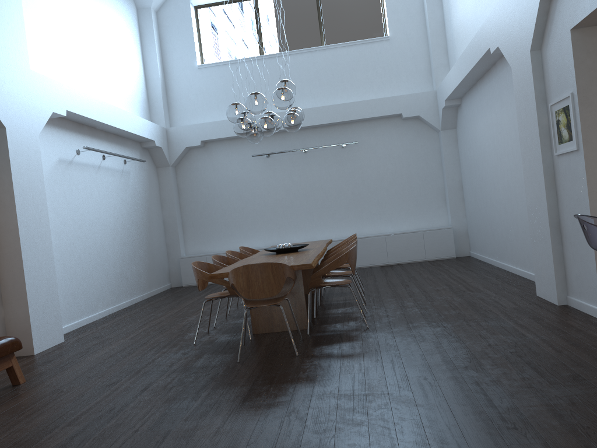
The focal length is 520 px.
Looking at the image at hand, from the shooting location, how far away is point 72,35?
8.01 meters

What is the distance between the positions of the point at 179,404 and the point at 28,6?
238 inches

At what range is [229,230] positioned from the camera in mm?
11103

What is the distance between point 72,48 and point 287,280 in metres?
5.36

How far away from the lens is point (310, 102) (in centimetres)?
1084

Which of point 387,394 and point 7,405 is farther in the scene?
point 7,405

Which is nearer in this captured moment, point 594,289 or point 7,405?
point 7,405

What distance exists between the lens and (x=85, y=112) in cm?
754

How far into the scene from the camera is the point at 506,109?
6992 millimetres

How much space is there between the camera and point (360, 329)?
5.14m

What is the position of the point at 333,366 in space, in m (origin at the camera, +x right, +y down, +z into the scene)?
(0.27, 1.11, 4.01)

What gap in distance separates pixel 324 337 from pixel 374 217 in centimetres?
607

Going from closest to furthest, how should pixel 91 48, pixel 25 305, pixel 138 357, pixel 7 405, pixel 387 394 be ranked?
pixel 387 394 < pixel 7 405 < pixel 138 357 < pixel 25 305 < pixel 91 48

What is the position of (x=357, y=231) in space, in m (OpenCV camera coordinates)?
(1.24, 0.16, 10.82)

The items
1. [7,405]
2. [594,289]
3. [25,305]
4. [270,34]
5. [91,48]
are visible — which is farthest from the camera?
[270,34]

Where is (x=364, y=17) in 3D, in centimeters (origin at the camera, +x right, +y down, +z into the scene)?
(141, -439, 1102)

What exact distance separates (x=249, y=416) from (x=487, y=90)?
645 cm

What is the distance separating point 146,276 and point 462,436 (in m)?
8.06

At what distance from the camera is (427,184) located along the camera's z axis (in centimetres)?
1064

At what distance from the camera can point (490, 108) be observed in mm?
7774

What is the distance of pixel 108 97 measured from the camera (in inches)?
355

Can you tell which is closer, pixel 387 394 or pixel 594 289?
pixel 387 394

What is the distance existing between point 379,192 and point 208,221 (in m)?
3.69
